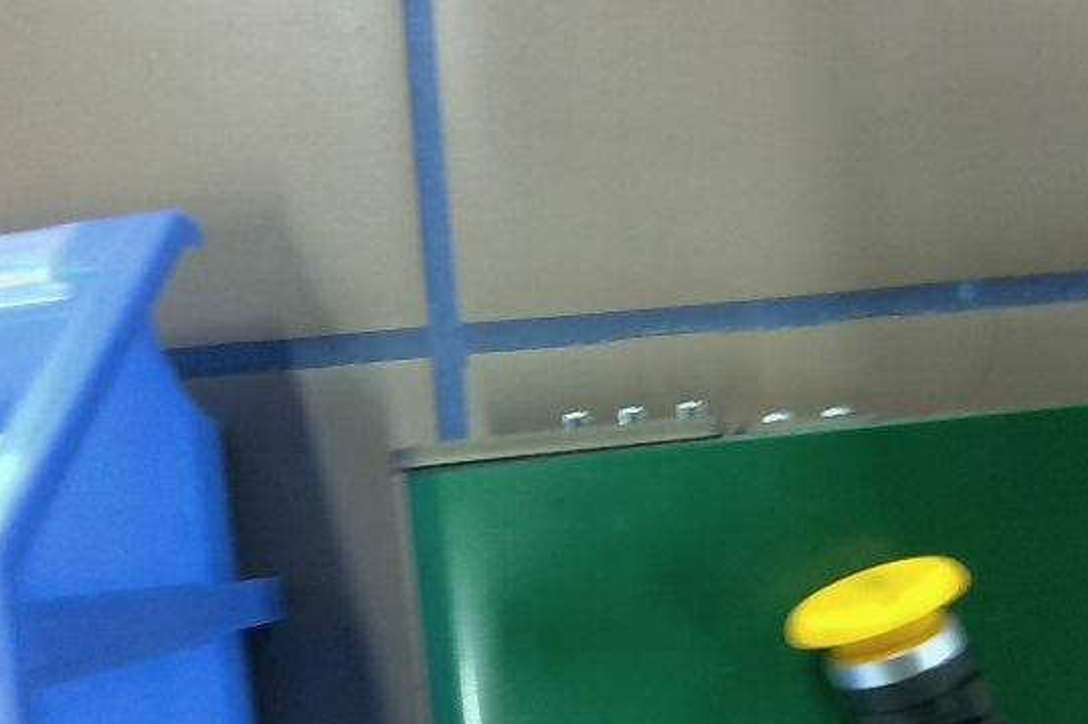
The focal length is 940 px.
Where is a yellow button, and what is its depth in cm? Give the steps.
Position in the image: (872, 615)
Endpoints: (790, 642), (969, 582)
Size in pixels = sqrt((969 - 790)**2 + (642 - 582)**2) = 189 px
Physical size ~ 4.4 cm
Depth = focal length * physical size / size in pixels = 940 * 4.4 / 189 = 21.9 cm
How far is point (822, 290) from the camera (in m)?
0.295
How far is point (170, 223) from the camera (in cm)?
24.6
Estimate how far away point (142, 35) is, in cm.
30.0
